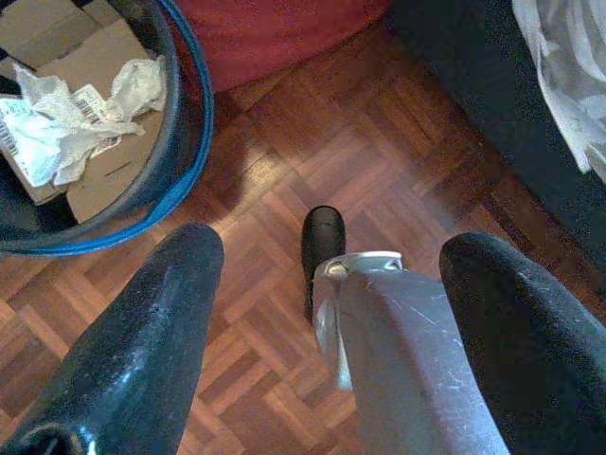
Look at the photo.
In terms of depth, which comes first from the camera: pixel (320, 166) or pixel (558, 134)? Format: JSON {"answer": "pixel (558, 134)"}
Measure how far the parquet floor at (379, 153) and pixel (320, 166) are from each other. Measure in centimeters. Format: JSON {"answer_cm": 9.9}
distance from camera to pixel (233, 376) (centimeters)? Format: JSON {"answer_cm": 62.9}
If you stretched a string from pixel (494, 287) straight to pixel (233, 376), how long would it be (centimeters)? Format: JSON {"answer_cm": 62.0}
